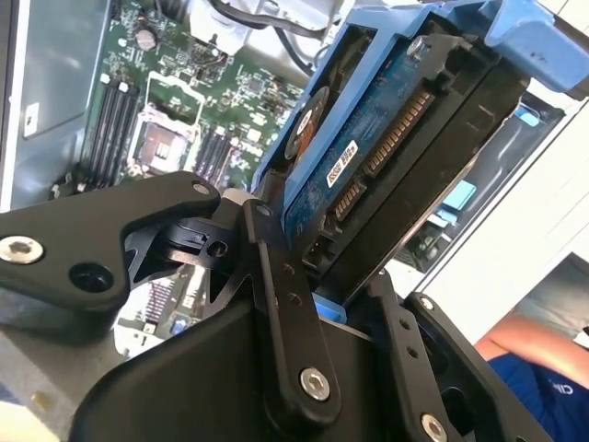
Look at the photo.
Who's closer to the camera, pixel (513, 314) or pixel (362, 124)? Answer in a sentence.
For pixel (513, 314) versus pixel (362, 124), closer to the camera is pixel (362, 124).
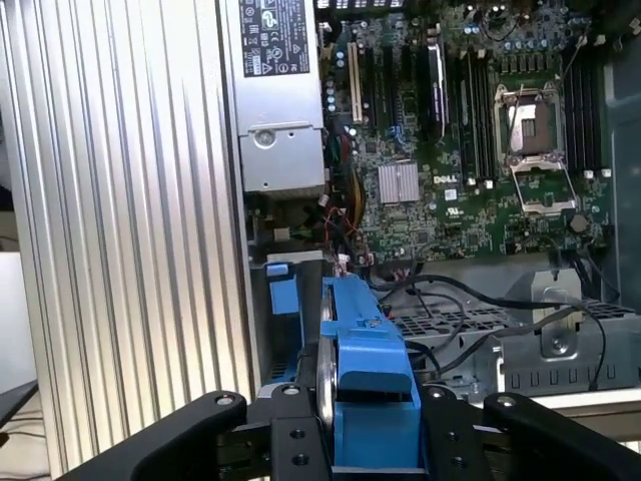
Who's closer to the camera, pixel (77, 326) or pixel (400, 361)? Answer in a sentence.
For pixel (77, 326) versus pixel (400, 361), closer to the camera is pixel (400, 361).
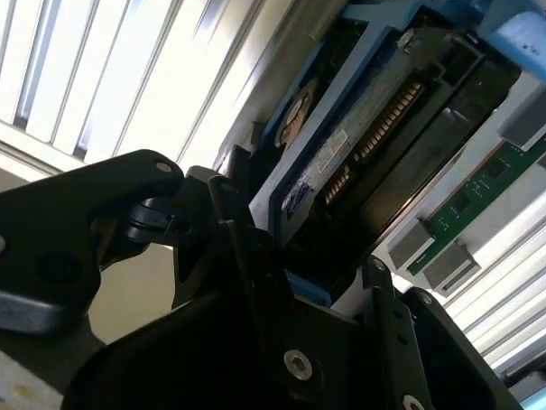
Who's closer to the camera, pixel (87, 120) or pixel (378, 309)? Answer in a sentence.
For pixel (87, 120) versus pixel (378, 309), closer to the camera is pixel (378, 309).
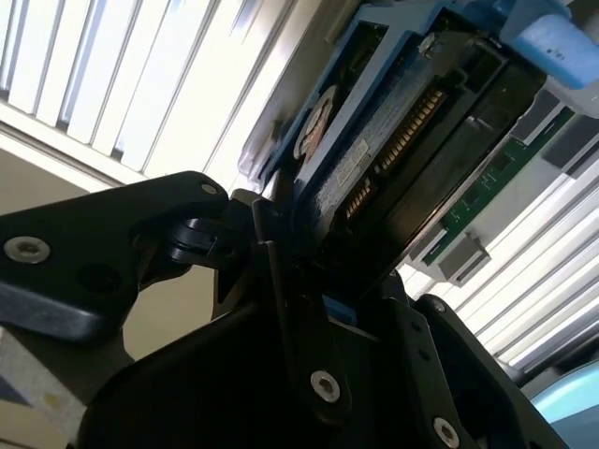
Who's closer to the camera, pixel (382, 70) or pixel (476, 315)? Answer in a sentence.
For pixel (382, 70) versus pixel (476, 315), closer to the camera is pixel (382, 70).
